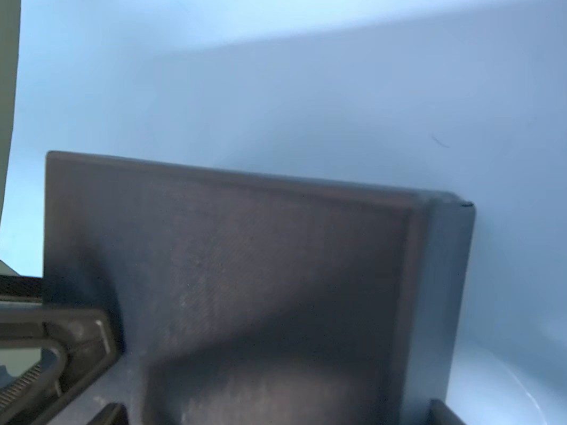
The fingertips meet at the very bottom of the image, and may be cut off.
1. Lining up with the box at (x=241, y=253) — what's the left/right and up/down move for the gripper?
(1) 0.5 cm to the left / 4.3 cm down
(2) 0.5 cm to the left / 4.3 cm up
2
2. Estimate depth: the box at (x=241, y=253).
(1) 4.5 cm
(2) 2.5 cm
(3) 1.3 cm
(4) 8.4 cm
4
